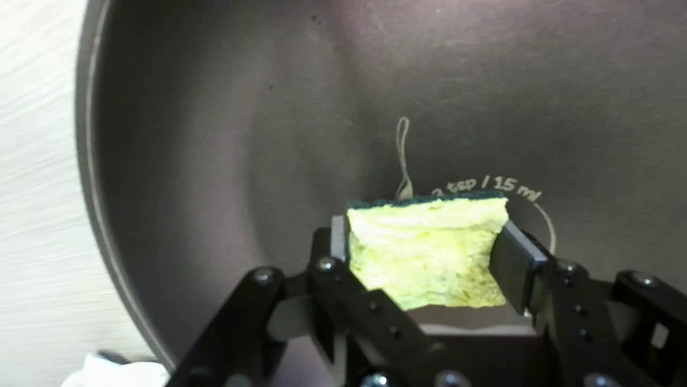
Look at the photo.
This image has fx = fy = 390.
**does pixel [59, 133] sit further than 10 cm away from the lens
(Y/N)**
Y.

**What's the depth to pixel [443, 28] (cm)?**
14.4 cm.

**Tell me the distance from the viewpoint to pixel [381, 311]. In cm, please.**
9.5 cm.

